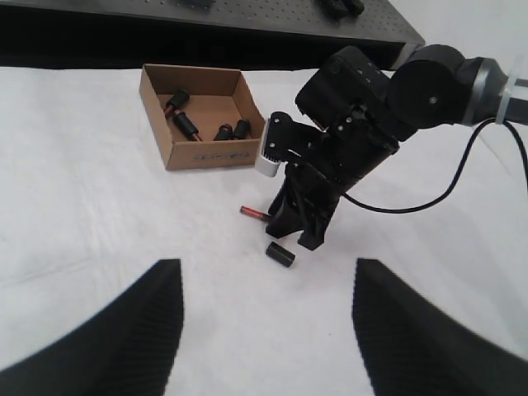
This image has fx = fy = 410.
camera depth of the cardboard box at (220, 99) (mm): 643
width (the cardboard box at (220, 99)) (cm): 15.5
